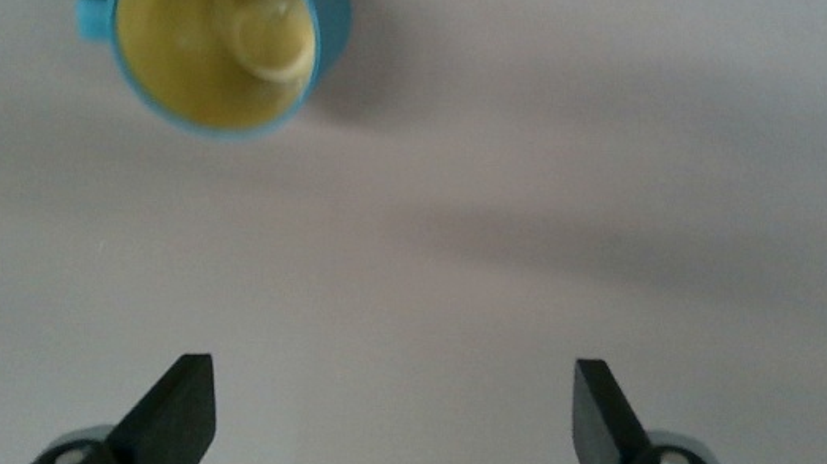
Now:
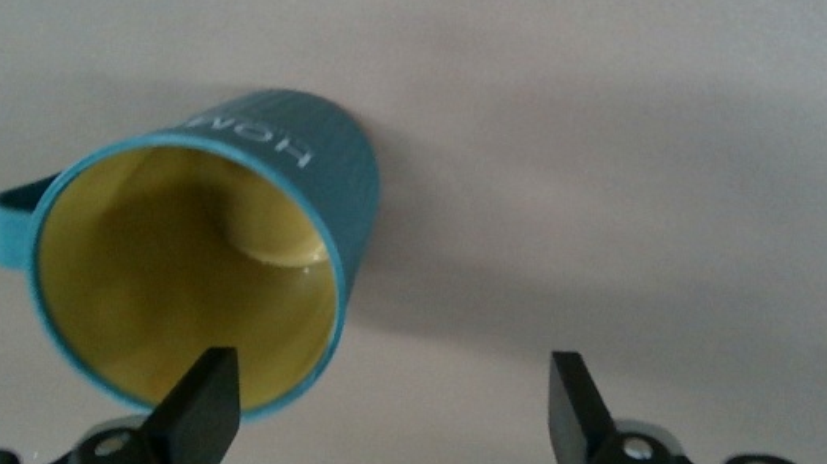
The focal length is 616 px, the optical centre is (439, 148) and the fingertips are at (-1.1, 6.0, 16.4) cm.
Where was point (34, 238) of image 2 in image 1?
[112, 6]
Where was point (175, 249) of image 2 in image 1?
[203, 43]
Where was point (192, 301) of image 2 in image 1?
[216, 78]
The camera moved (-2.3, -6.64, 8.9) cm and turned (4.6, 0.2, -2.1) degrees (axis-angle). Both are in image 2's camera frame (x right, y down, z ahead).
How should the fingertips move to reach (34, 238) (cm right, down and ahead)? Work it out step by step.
Match in image 1: (112, 6)
Lens distortion: small
Corrected for the turn = (112, 6) rotated by (-4.6, -0.2, 2.1) degrees = (119, 45)
Parallax in y = 45 - 238 = -193 px
Pixels from centre = 45 - 148 = -103 px
Depth = (focal length * move down - pixels from centre * move ahead) / parallax = (616 * (-6.64) - (-103) * 8.9) / (-193) = (-4090.24 - (-916.7)) / (-193) = -3173.54 / (-193) = 16.4 cm
Right of the camera ≈ -11.0 cm
Down from the camera ≈ 2.4 cm
Offset = (right, down, depth) - fingertips = (-11.0, 2.4, 16.4) - (-1.1, 6.0, 16.4) = (-9.9, -3.6, 0.0) cm
Between the fingers? no
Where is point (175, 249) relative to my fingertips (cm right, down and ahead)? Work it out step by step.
Match in image 1: (203, 43)
Lens distortion: small
Corrected for the turn = (203, 43) rotated by (-4.6, -0.2, 2.1) degrees = (206, 85)
Parallax in y = 85 - 249 = -164 px
Pixels from centre = 85 - 148 = -63 px
Depth = (focal length * move down - pixels from centre * move ahead) / parallax = (616 * (-6.64) - (-63) * 8.9) / (-164) = (-4090.24 - (-560.7)) / (-164) = -3529.54 / (-164) = 21.5 cm
Right of the camera = (x - centre x) * depth / focal length = (175 - 439) * 21.5 / 616 = -9.2 cm
Down from the camera = (y - centre y) * depth / focal length = (249 - 148) * 21.5 / 616 = 3.5 cm
Offset = (right, down, depth) - fingertips = (-9.2, 3.5, 21.5) - (-1.1, 6.0, 16.4) = (-8.1, -2.5, 5.1) cm
Between the fingers? no
